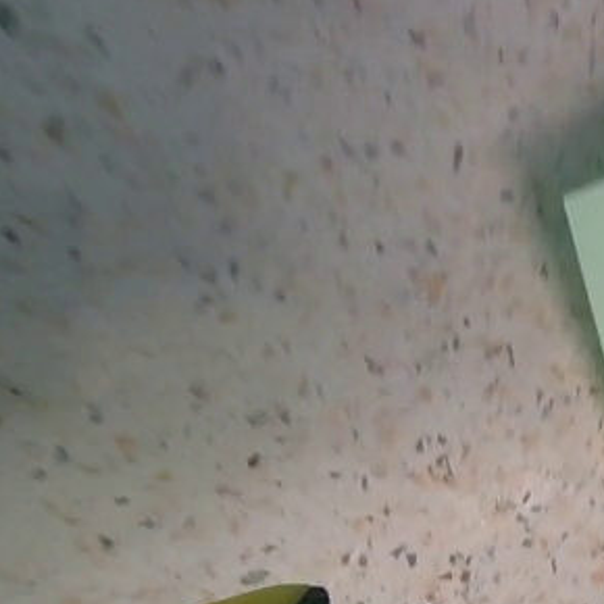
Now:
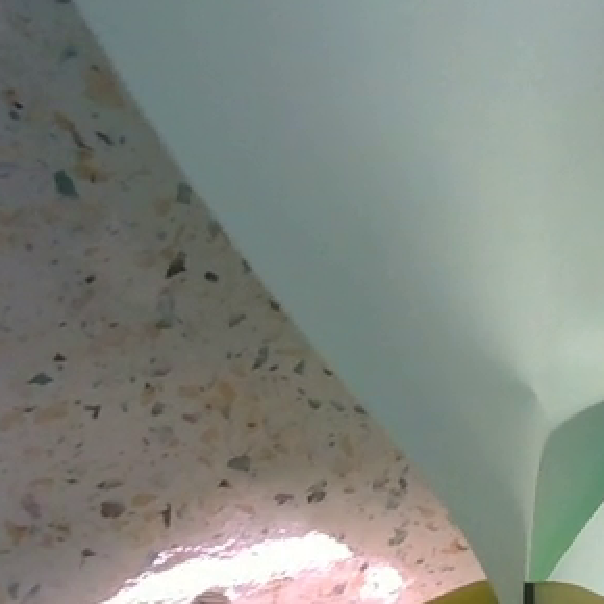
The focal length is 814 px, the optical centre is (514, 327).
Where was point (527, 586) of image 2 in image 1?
on the gripper
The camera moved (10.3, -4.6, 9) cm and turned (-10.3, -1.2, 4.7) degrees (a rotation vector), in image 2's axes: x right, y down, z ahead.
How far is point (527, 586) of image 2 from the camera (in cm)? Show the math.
Same point in image 1: it moves with the camera, so can't triangulate
Depth ~ 8.8 cm
